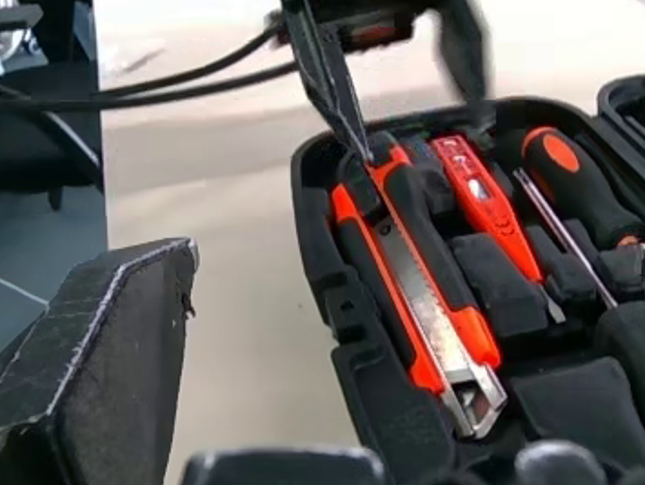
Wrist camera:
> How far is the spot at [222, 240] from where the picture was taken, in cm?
I'd say 32.7 centimetres.
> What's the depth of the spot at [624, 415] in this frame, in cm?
Roughly 20.0 centimetres.
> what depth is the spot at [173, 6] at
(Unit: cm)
Roughly 59.5 centimetres from the viewpoint.
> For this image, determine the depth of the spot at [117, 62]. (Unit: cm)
Roughly 50.5 centimetres.
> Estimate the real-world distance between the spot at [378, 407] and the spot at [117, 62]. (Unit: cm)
roughly 37.4 centimetres
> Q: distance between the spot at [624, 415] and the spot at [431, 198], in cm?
Just about 12.8 centimetres.
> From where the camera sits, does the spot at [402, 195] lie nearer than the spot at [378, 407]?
no
